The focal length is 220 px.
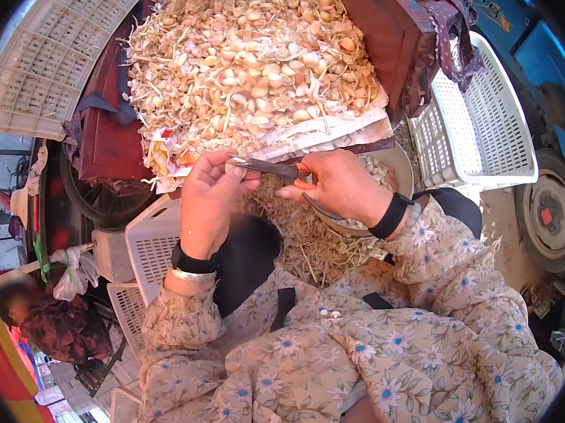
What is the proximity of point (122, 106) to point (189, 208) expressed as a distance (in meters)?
0.37

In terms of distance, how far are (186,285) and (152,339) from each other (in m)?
0.10

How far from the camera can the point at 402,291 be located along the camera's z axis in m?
0.28

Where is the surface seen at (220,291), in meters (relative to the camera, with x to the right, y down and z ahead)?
(-0.100, 0.131, 0.327)

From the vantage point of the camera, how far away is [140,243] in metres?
0.70

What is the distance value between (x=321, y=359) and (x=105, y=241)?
2.618 ft

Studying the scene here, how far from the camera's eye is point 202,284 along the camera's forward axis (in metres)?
0.24

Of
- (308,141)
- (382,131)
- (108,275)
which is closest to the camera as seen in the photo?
(382,131)

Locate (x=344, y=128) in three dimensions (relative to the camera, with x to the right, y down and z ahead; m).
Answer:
(0.101, -0.136, 0.326)

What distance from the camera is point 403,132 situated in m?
0.69

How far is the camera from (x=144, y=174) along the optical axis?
1.350ft

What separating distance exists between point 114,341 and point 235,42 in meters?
1.75

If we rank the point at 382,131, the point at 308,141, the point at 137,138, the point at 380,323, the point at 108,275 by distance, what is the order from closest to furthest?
the point at 380,323 → the point at 382,131 → the point at 308,141 → the point at 137,138 → the point at 108,275

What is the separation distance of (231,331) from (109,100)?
0.54 metres

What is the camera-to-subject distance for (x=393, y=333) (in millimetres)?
179

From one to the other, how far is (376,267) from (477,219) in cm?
19.7

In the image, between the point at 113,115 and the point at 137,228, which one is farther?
the point at 137,228

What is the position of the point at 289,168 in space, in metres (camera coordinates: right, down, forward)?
(0.009, -0.054, 0.271)

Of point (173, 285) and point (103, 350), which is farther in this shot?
point (103, 350)

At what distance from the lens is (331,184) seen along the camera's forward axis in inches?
9.79

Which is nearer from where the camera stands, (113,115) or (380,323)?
(380,323)

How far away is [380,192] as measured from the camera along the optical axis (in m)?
0.25

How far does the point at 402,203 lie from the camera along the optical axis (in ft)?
0.78
